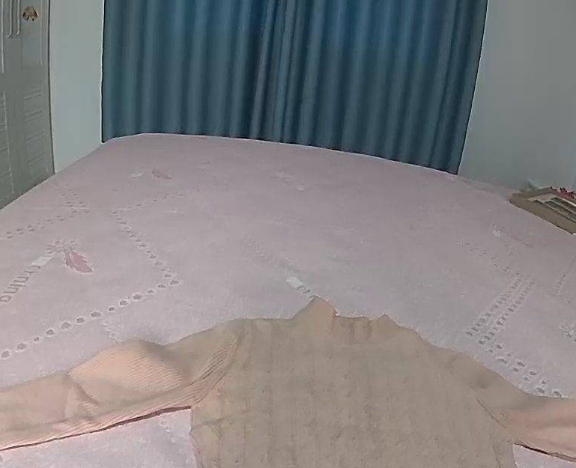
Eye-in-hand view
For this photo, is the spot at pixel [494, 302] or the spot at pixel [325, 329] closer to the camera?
the spot at pixel [325, 329]
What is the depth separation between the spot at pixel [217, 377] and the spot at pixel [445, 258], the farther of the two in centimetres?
46 cm
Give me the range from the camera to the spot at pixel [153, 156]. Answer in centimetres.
149 cm
